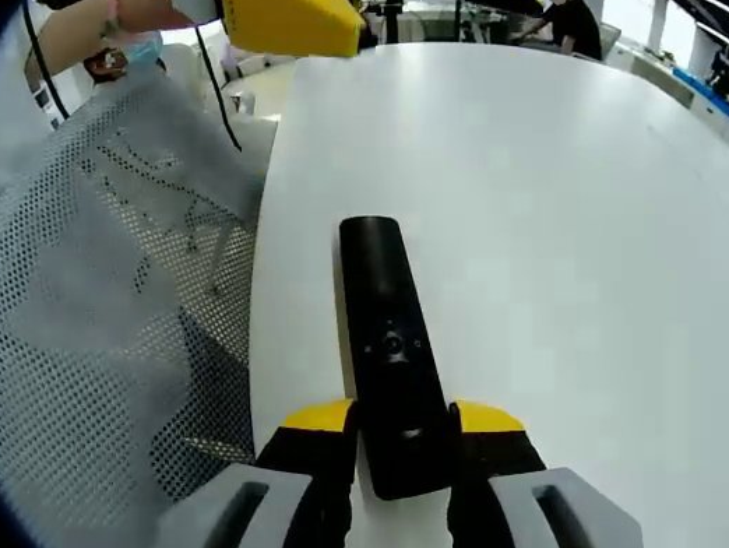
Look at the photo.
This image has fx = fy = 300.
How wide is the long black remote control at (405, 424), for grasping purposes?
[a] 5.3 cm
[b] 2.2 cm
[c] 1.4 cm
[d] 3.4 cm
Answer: [d] 3.4 cm
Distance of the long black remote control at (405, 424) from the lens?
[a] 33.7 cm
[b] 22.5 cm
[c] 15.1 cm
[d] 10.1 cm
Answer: [d] 10.1 cm
